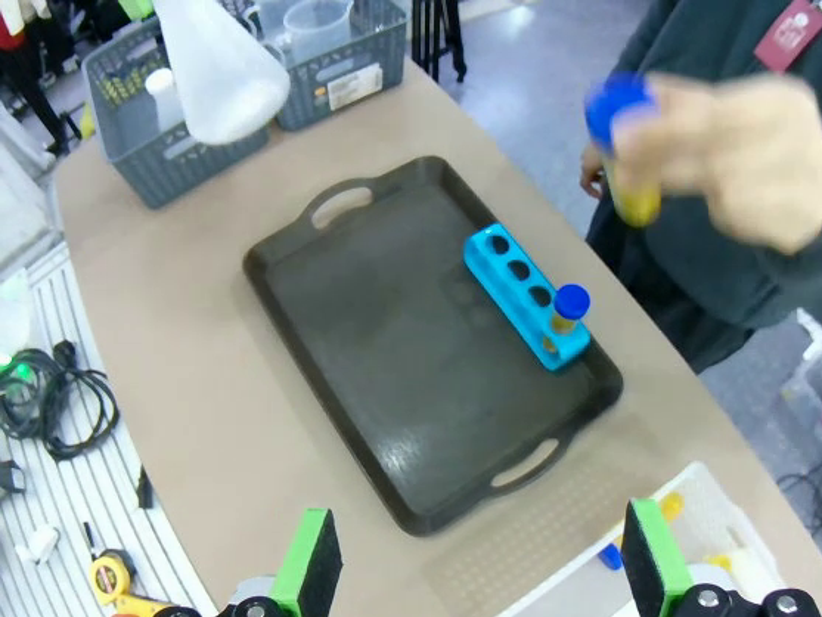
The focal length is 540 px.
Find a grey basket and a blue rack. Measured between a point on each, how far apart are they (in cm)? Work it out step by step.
Grey basket: pixel (163, 166), depth ≈ 57.7 cm
Blue rack: pixel (499, 264), depth ≈ 56.8 cm
Difference across the image ≈ 45.3 cm
Depth difference = 57.7 - 56.8 = 0.9 cm
Total distance = √(difference across the image² + depth difference²) = √(45.3² + 0.9²) = 45.3 cm
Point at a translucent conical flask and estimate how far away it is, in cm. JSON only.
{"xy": [230, 81], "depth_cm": 29.0}
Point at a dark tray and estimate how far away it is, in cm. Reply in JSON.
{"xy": [437, 397], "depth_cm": 57.4}
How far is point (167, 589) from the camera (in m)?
0.601
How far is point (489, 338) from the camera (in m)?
0.600
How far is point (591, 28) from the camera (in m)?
2.140
